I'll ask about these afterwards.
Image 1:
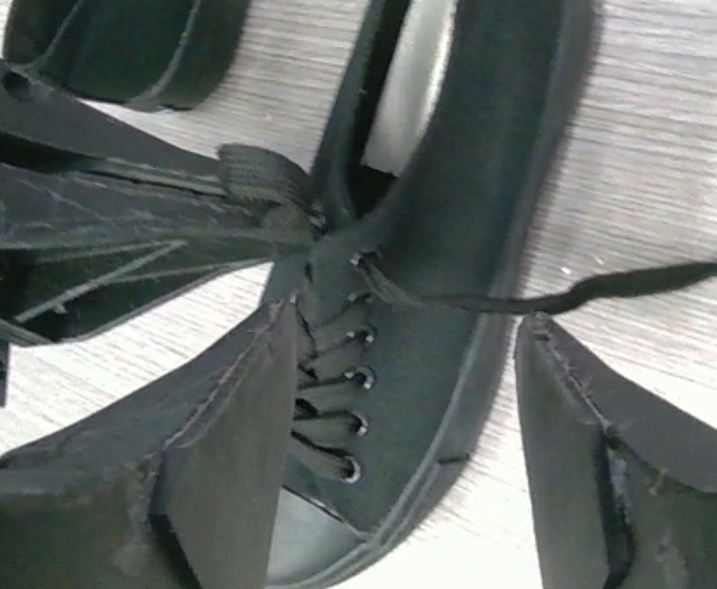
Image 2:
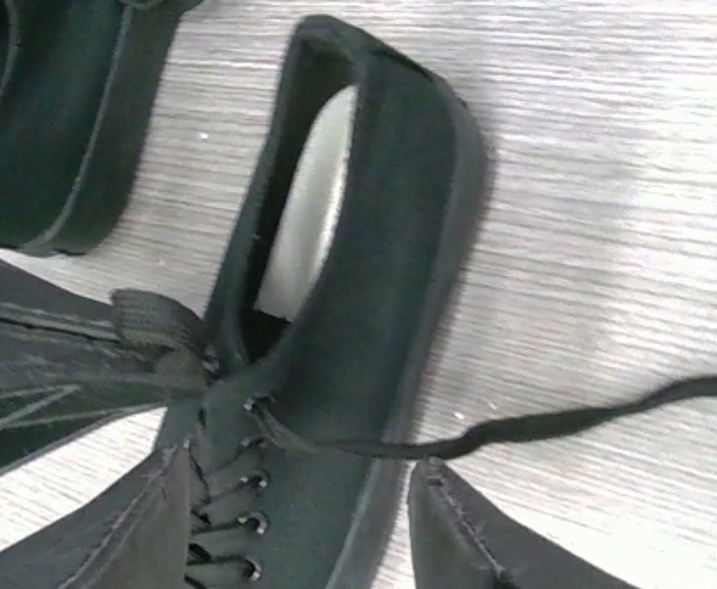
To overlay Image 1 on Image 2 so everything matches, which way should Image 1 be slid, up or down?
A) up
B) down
B
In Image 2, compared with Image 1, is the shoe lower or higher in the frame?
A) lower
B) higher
A
